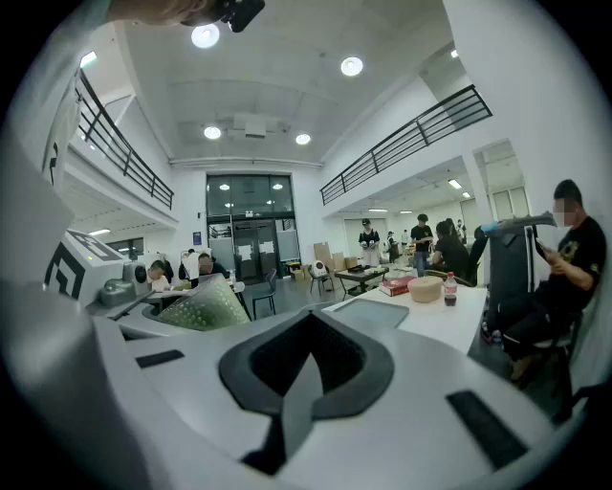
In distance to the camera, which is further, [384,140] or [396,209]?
[396,209]

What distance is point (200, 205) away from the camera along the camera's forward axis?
174.34 inches

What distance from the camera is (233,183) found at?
5.232 metres

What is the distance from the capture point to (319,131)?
4.651 meters

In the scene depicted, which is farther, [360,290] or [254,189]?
[254,189]

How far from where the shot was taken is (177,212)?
403.8 cm

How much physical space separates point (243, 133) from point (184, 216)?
353.5 centimetres

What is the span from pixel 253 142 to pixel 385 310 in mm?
6101

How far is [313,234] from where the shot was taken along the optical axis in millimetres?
6046

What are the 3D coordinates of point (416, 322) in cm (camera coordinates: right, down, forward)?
(44.4, 32.4, 48.1)

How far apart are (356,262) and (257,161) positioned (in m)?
5.936

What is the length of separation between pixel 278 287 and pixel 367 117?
19.854ft

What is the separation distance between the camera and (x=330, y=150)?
5141 mm

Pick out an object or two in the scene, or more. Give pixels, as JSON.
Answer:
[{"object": "cup", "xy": [197, 306]}]

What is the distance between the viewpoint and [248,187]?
544.5cm

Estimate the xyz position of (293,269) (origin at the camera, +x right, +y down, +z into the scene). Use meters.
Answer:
(-0.634, 0.985, 5.571)

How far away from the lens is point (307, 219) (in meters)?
5.986

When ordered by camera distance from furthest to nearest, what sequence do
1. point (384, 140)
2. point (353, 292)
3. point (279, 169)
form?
point (279, 169), point (384, 140), point (353, 292)
